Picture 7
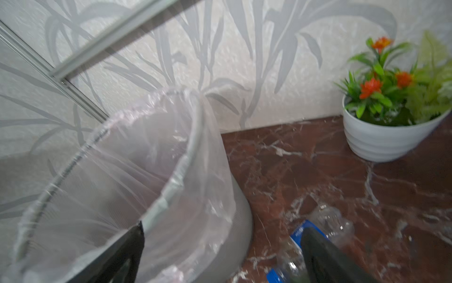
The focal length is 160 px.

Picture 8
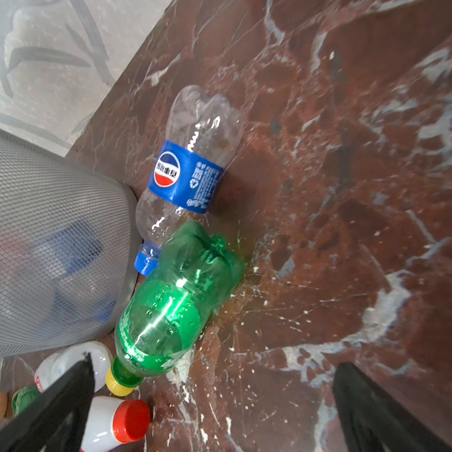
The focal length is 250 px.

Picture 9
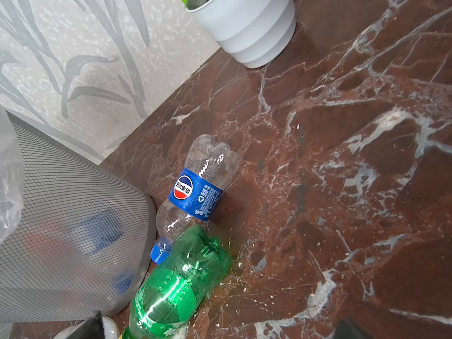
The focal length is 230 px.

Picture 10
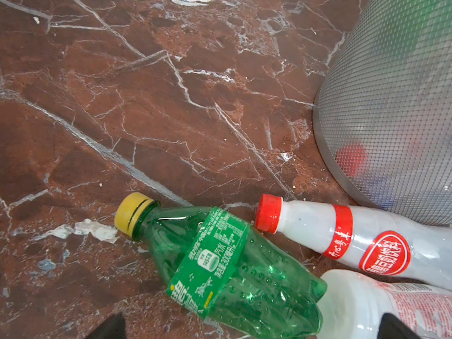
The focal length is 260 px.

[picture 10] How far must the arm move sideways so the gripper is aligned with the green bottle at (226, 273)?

1.5 cm left

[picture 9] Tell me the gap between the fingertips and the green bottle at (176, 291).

about 14.3 cm

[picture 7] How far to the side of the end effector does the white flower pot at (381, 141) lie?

27.7 cm right

